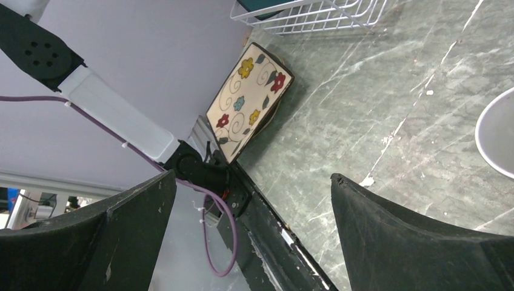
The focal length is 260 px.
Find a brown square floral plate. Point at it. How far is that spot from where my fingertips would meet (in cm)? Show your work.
Where the fingertips would meet: pixel (251, 177), depth ≈ 14.9 cm
Brown square floral plate: pixel (259, 80), depth ≈ 53.8 cm
Forward = object depth - fingertip depth = 53.8 - 14.9 = 38.9 cm
Right of the fingertips ≈ 0.2 cm
Down from the fingertips ≈ -14.9 cm
Straight-line distance = √(forward² + right² + down²) = √(38.9² + 0.2² + (-14.9)²) = 41.7 cm
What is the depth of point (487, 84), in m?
0.260
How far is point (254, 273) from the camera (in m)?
0.430
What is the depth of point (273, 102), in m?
0.468
